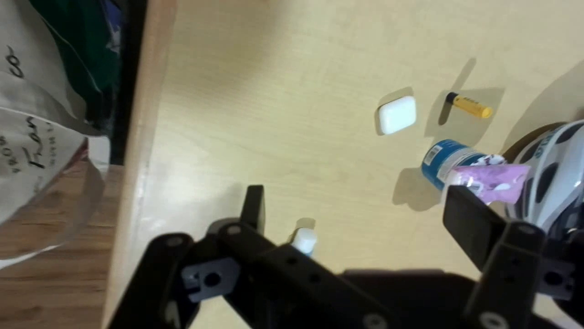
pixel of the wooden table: (x=273, y=137)
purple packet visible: Yes.
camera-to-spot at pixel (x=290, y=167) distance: 44.5 cm.
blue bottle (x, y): (x=450, y=159)
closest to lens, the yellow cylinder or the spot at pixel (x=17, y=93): The spot at pixel (x=17, y=93).
